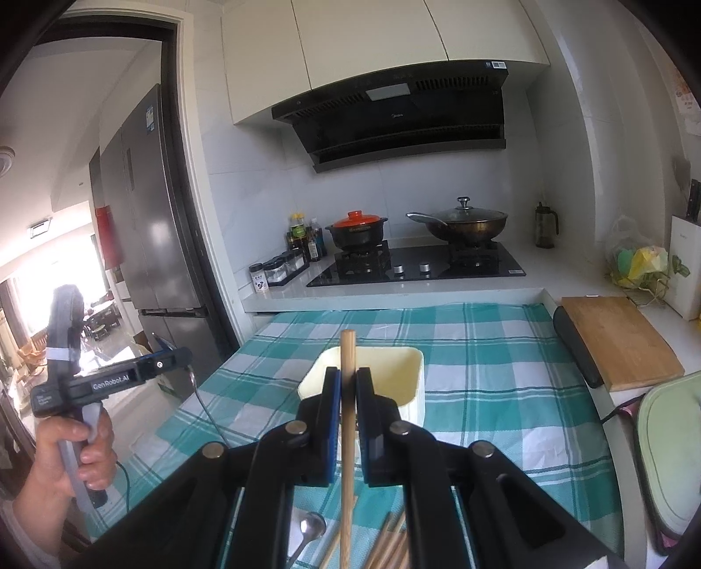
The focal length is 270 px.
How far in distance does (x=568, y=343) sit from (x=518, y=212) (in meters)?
0.843

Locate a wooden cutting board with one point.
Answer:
(618,342)

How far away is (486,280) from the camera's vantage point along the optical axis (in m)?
0.726

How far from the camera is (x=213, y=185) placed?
83.7cm

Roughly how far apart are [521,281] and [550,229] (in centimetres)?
46.7

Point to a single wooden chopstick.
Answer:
(348,394)

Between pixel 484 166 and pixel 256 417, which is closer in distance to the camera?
pixel 256 417

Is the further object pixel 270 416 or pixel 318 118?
pixel 318 118

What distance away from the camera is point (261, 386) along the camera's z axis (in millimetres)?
577

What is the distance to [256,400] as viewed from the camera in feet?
1.740

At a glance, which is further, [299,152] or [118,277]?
[118,277]

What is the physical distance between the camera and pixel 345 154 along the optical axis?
1099 mm

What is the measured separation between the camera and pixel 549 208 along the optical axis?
0.841 metres

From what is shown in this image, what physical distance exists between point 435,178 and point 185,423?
1.297 m

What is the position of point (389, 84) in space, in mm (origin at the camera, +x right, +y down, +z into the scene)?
(148, -748, 685)

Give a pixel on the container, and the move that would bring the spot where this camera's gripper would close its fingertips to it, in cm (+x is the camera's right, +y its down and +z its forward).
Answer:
[394,372], offset (7.7, 7.5, 28.7)

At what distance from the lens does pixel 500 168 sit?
96.3cm

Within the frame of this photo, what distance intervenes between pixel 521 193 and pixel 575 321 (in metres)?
0.836

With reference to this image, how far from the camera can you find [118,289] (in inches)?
78.84

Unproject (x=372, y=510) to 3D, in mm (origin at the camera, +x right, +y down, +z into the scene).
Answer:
(35, 274, 277)
